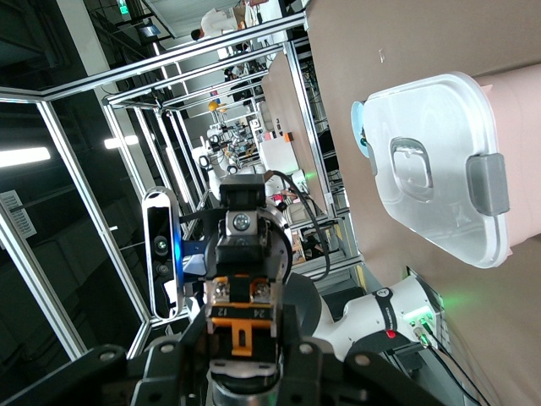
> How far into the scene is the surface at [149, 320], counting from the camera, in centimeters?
169.8 centimeters
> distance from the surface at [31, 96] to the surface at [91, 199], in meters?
0.481 meters
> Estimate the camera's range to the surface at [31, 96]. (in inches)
50.6 inches
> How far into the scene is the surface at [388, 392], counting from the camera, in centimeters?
9.3 centimeters
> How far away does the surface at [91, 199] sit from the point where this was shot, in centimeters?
152.7 centimeters
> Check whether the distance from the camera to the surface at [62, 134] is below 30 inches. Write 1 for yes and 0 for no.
0
